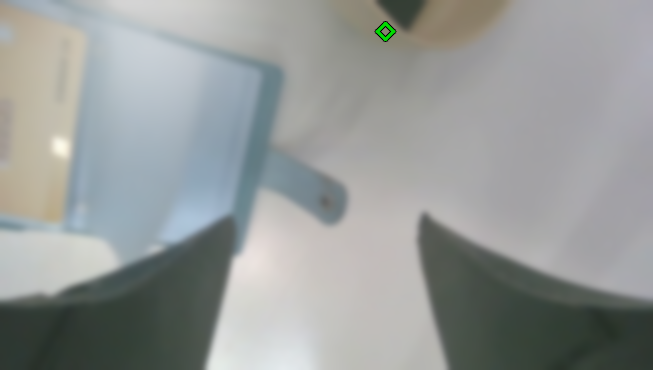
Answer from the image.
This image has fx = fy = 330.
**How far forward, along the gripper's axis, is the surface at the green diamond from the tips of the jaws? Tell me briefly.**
Estimated 51 mm.

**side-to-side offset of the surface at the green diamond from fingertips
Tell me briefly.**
It comes to 24 mm right.

